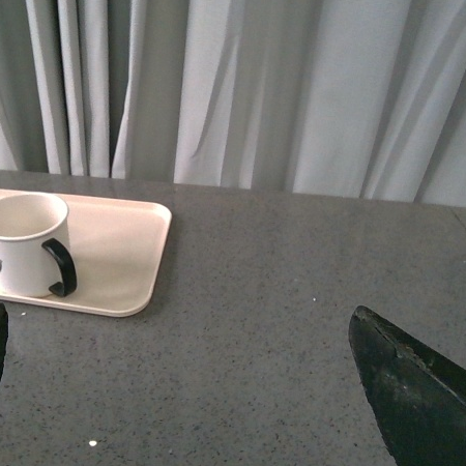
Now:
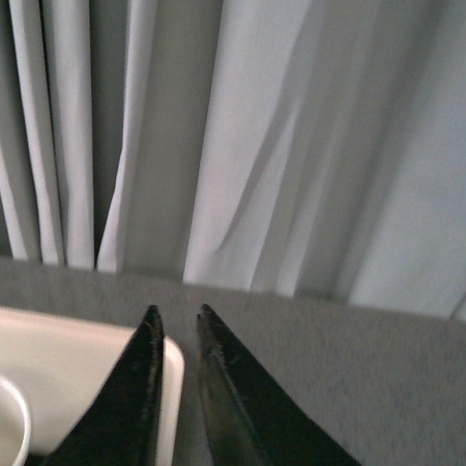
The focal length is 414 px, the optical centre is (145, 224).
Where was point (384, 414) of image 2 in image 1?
[301, 240]
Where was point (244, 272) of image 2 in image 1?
[215, 171]
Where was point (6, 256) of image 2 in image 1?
[44, 172]
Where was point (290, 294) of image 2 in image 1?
[248, 187]
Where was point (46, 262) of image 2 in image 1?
[74, 174]
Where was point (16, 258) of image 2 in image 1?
[52, 173]
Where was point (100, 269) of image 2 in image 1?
[114, 177]
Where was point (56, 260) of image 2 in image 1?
[81, 172]
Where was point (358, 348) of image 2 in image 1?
[292, 212]
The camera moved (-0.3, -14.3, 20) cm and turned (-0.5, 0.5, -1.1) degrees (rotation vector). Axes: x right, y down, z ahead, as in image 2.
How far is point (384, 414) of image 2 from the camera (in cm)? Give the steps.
Match in image 1: (301, 240)
Lens distortion: small
Corrected for the turn = (301, 240) rotated by (0.5, -0.5, 1.1) degrees = (297, 239)
Shift in y = 239 - 414 = -175 px
Pixels from centre = 239 - 224 = 15 px
Depth = (focal length * move down - pixels from centre * move ahead) / shift = (414 * (-14.3) - 15 * 20) / (-175) = (-5920.2 - 300) / (-175) = -6220.2 / (-175) = 35.5 cm
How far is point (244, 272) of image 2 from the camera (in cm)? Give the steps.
Match in image 1: (215, 171)
Lens distortion: small
Corrected for the turn = (215, 171) rotated by (0.5, -0.5, 1.1) degrees = (212, 169)
Shift in y = 169 - 272 = -103 px
Pixels from centre = 169 - 224 = -55 px
Depth = (focal length * move down - pixels from centre * move ahead) / shift = (414 * (-14.3) - (-55) * 20) / (-103) = (-5920.2 - (-1100)) / (-103) = -4820.2 / (-103) = 46.8 cm
